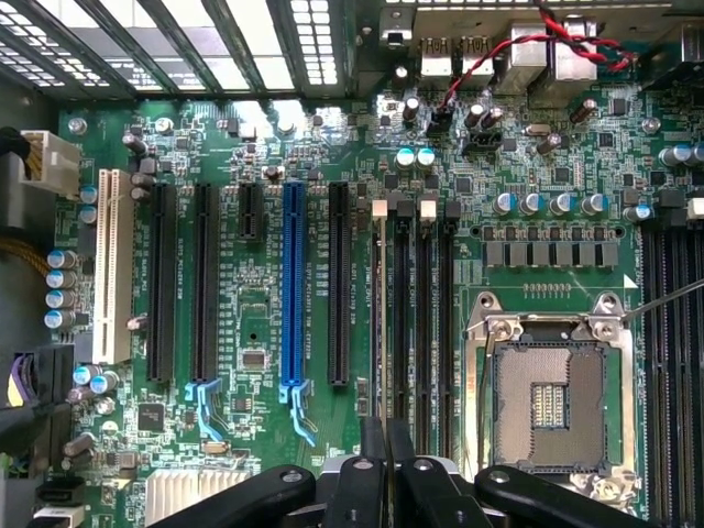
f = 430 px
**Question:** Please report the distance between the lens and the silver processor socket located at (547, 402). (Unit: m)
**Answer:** 0.195 meters.

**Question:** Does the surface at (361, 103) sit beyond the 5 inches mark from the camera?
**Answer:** Yes.

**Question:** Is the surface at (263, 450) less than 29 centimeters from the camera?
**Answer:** Yes.

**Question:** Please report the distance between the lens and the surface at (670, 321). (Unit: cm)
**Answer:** 19.6 centimeters.

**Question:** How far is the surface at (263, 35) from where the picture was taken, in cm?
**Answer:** 15.7 centimeters.

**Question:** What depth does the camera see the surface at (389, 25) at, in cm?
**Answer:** 17.7 centimeters.

